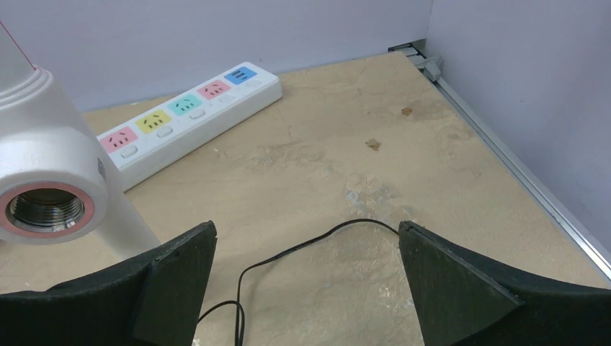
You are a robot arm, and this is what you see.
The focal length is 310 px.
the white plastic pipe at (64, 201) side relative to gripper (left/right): left
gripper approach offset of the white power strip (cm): 19.6
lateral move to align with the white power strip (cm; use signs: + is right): -15.3
